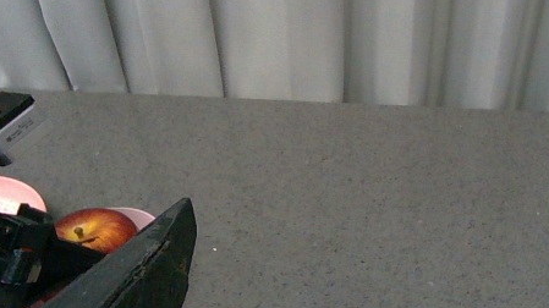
shift to point the jaws at the apple located at (95,230): left: 22.0 cm and down: 23.0 cm
fingertip plane to the apple located at (95,230): 22.3 cm
